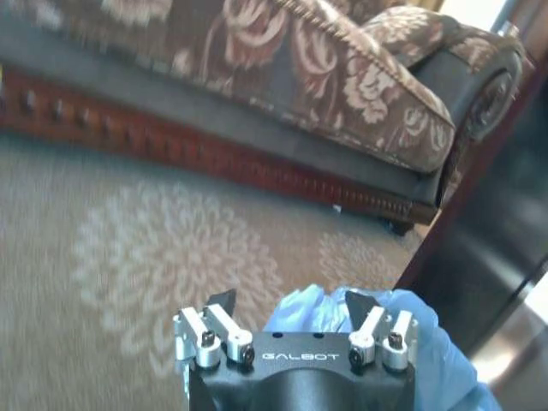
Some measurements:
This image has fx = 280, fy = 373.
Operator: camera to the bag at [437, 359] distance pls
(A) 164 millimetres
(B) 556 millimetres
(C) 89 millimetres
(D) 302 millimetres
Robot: D
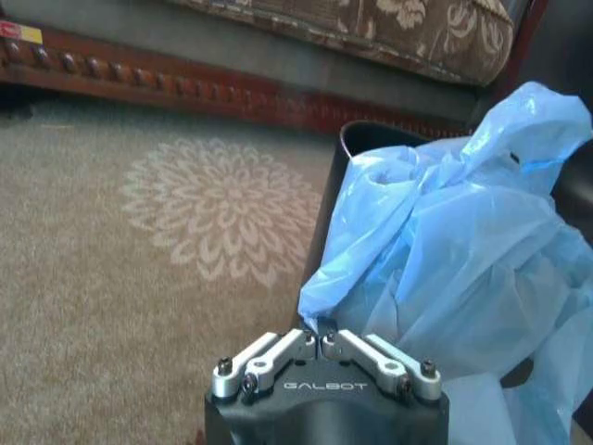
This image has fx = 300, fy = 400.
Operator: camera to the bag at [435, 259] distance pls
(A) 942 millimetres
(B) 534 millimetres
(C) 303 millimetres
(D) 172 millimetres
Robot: D
